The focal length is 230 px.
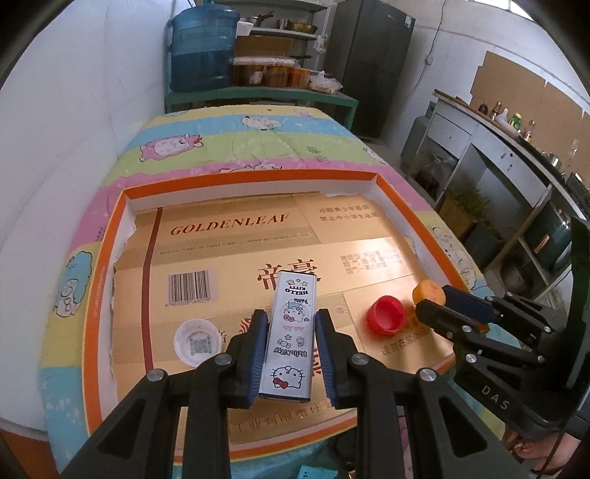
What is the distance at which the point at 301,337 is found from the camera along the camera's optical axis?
11.4cm

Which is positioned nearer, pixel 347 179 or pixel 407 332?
pixel 407 332

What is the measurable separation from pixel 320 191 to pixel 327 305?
14.7 centimetres

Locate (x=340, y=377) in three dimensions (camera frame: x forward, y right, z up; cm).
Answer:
(7.2, 1.8, -4.3)

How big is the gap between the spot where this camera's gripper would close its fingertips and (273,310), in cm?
1.3

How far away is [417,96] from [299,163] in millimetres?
2116

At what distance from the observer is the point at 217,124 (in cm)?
39.5

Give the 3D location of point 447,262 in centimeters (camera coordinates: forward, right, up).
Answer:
(18.3, 15.1, -0.5)

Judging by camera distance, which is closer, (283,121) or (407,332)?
(407,332)

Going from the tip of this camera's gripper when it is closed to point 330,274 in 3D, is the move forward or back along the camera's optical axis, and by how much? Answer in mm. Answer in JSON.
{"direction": "forward", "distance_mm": 52}

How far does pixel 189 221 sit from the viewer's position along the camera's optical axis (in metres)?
0.201

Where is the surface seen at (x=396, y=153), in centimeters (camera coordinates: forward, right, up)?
(188.8, 102.7, 102.4)

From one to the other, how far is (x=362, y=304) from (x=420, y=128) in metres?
1.678

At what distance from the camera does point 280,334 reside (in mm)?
114

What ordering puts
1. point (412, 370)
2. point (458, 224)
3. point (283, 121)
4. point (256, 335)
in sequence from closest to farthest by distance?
point (256, 335) → point (412, 370) → point (283, 121) → point (458, 224)

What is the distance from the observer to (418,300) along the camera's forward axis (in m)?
0.159

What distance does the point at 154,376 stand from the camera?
6.3 cm

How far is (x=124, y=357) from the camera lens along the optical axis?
112mm

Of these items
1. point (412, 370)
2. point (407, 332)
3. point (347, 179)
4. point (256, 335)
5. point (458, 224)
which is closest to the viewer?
point (256, 335)

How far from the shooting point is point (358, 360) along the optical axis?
7.7 centimetres

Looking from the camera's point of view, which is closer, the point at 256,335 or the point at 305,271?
the point at 256,335

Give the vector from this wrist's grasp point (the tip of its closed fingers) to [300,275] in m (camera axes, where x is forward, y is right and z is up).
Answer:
(0.013, 0.006, 0.023)

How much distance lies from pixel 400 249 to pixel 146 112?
0.670m

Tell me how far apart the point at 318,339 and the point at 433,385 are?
60 millimetres

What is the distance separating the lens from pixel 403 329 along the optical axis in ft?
0.534

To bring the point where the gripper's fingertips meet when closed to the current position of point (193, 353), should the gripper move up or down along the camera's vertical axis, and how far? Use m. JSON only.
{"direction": "down", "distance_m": 0.025}

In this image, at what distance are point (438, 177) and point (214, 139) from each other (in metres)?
1.424
